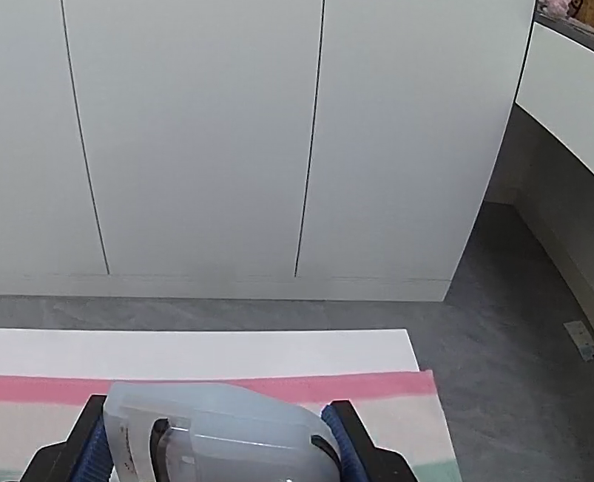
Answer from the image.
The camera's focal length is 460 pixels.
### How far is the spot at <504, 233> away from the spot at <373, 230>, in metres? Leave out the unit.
0.775

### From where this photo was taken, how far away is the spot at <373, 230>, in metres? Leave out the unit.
1.076

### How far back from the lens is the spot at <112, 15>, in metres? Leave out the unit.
0.709

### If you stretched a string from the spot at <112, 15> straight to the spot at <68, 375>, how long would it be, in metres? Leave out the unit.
0.632

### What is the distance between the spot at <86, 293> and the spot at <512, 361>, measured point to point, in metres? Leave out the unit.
1.160

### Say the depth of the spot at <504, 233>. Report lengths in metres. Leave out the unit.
1.576

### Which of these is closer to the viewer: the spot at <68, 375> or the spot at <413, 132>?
spot at <68, 375>

